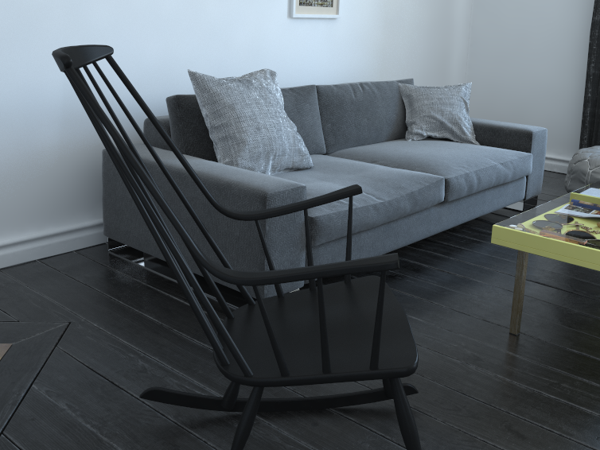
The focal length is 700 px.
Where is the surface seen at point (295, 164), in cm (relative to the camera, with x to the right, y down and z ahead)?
(-2, -27, 315)

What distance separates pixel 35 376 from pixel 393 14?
343 centimetres

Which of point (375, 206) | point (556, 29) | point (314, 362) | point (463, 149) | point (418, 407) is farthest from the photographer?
point (556, 29)

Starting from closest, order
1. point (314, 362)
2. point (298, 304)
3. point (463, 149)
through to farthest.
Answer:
point (314, 362)
point (298, 304)
point (463, 149)

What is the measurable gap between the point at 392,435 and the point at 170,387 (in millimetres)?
664

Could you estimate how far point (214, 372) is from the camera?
221cm

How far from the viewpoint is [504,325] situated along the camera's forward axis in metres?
2.60

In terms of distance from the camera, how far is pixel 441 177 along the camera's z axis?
3.25 m

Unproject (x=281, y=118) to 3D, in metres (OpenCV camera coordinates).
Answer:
(-0.08, -0.47, 3.09)

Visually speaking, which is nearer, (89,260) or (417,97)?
(89,260)

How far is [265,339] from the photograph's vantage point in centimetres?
167

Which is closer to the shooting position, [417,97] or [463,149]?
[463,149]

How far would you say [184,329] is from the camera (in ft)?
8.15

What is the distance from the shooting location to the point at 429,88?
164 inches

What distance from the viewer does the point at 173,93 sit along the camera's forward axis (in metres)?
3.44

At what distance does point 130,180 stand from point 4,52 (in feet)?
5.60

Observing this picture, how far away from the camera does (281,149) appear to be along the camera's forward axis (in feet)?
10.0

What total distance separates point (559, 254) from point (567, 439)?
610mm

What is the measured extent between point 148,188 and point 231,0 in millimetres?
2463

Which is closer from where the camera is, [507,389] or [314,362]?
[314,362]

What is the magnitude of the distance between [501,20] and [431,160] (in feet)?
7.59

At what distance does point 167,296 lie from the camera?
109 inches

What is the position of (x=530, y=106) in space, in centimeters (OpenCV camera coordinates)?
(175, -90, 524)
